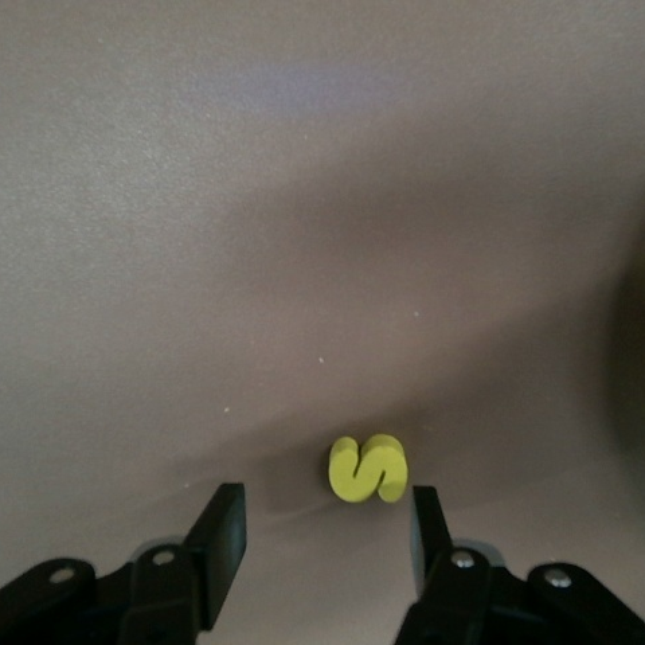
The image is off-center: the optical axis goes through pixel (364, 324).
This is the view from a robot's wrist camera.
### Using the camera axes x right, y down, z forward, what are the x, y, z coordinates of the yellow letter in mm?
(5, 46, 162)

